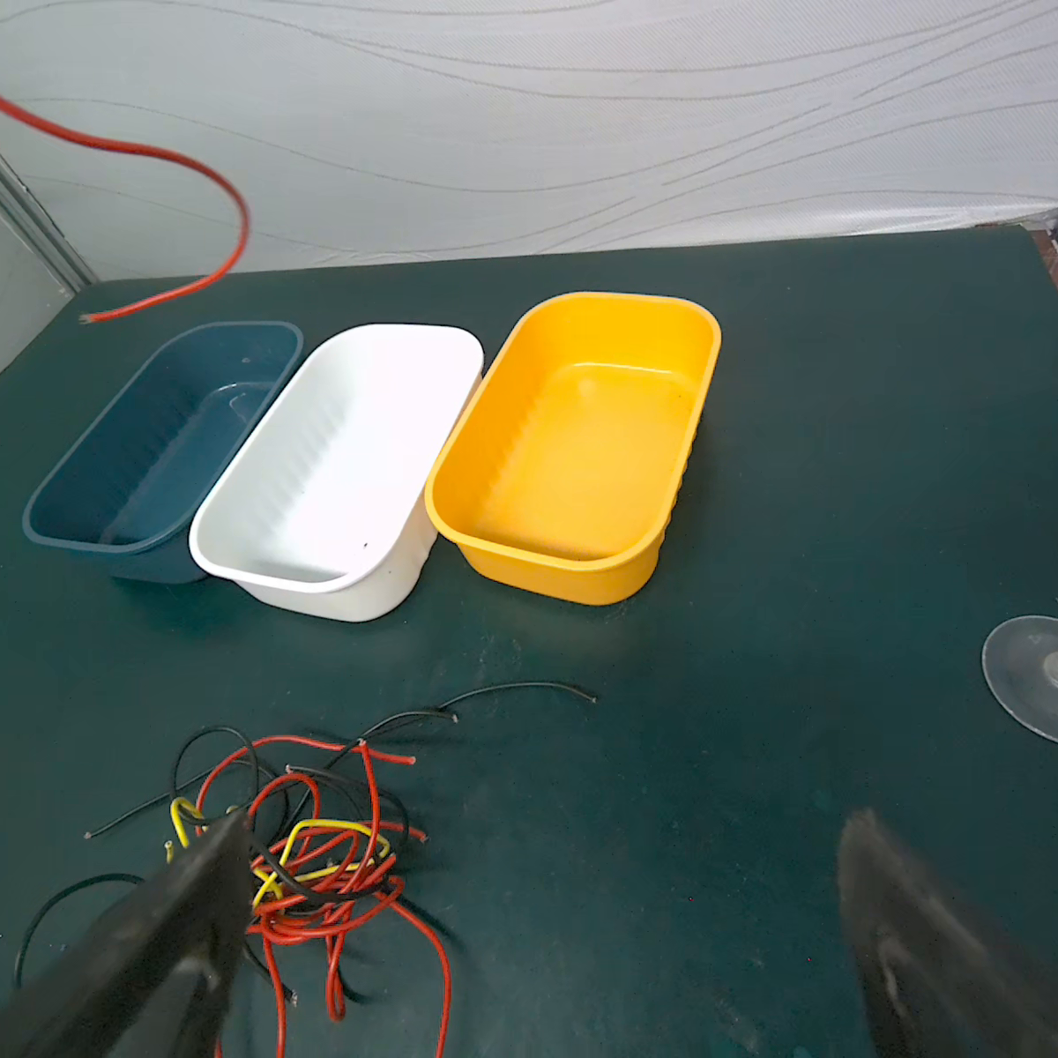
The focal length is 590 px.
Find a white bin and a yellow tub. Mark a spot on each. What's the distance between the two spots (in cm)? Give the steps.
White bin: pixel (313, 526), depth ≈ 48.2 cm
Yellow tub: pixel (554, 482), depth ≈ 46.1 cm
Difference across the image ≈ 19.8 cm
Depth difference = 48.2 - 46.1 = 2.1 cm
Distance = sqrt(difference across the image^2 + depth difference^2) = sqrt(19.8^2 + 2.1^2) = 19.9 cm
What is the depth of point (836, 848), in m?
0.293
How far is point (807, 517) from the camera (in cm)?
40.5
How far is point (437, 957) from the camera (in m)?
0.297
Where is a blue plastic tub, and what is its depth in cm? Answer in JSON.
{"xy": [113, 504], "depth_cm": 52.2}
